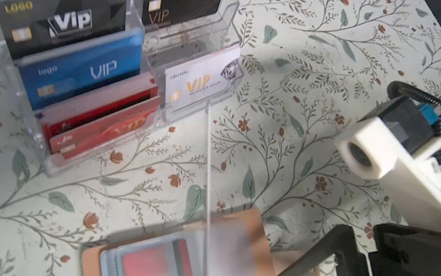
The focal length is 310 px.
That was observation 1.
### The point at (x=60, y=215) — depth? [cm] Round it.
24

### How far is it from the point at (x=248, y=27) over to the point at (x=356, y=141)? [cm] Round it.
23

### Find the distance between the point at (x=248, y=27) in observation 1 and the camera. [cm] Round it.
39

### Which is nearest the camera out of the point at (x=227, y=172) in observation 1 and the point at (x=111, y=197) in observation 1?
point at (x=111, y=197) in observation 1

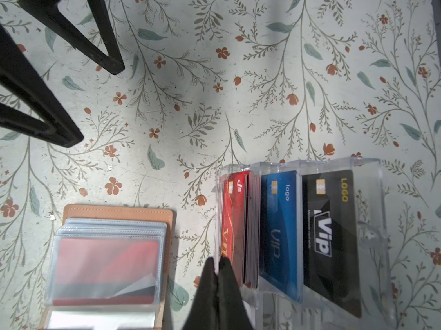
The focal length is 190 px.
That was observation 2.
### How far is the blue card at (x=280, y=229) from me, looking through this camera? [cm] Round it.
16

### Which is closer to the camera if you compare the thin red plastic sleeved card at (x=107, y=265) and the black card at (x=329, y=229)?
black card

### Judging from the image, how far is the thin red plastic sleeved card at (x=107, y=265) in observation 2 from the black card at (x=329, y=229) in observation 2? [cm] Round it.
19

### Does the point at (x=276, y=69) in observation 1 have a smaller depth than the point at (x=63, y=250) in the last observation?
no

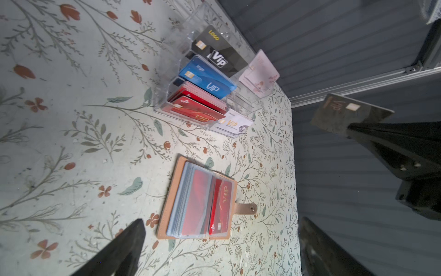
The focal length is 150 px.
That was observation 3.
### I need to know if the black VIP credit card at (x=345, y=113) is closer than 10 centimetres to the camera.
no

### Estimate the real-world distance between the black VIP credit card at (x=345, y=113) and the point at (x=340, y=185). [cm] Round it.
62

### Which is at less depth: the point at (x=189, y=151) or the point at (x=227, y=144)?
point at (x=189, y=151)

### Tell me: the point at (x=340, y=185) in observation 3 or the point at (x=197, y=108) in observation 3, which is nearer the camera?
point at (x=197, y=108) in observation 3

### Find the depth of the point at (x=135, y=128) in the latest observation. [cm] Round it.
20

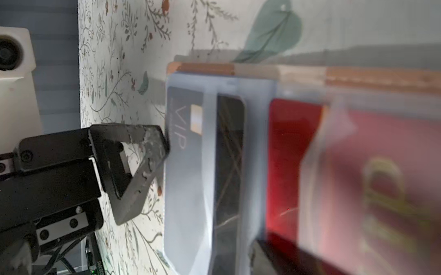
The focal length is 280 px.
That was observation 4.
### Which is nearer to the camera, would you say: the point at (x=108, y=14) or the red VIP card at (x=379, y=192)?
red VIP card at (x=379, y=192)

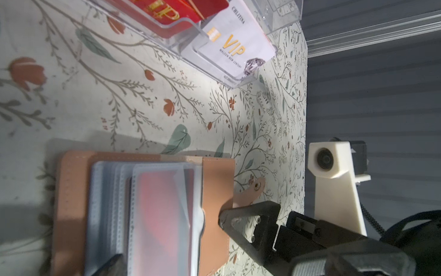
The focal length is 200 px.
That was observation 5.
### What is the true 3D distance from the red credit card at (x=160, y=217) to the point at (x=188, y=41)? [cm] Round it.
12

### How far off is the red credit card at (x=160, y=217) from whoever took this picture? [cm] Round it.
12

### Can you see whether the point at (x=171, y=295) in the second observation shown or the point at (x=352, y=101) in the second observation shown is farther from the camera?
point at (x=352, y=101) in the second observation shown

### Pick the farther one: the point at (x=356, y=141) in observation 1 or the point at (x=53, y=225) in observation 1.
point at (x=53, y=225) in observation 1

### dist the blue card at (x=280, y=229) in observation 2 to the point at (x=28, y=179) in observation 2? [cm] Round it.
25

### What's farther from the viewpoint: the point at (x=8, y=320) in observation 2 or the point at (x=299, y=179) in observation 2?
point at (x=8, y=320) in observation 2

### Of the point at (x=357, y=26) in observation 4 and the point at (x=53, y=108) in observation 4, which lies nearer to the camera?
point at (x=357, y=26) in observation 4

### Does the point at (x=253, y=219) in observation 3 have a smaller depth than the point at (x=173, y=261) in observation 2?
no

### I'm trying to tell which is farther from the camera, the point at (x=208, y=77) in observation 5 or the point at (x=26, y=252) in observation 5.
point at (x=208, y=77) in observation 5

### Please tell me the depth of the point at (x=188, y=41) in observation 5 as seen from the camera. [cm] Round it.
15

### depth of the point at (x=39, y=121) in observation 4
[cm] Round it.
17

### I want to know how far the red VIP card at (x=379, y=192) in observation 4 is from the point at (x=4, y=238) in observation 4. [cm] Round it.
17

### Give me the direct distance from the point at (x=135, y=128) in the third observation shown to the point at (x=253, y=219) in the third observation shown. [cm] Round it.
33

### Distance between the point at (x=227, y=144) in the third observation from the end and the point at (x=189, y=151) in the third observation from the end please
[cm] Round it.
11

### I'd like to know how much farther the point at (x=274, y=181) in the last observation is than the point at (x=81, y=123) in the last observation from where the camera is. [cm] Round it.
26

